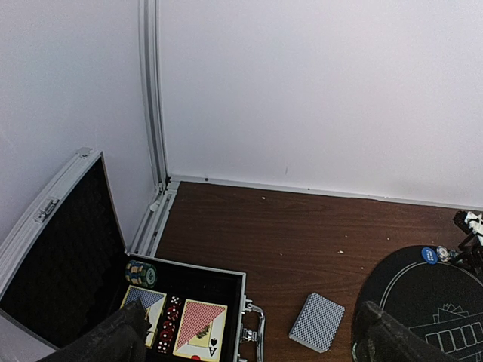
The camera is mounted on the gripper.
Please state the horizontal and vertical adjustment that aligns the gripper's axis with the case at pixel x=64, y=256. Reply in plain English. Move 20.7 centimeters left and 7.6 centimeters down.
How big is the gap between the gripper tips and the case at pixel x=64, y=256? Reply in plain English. It's 24.7 centimeters.
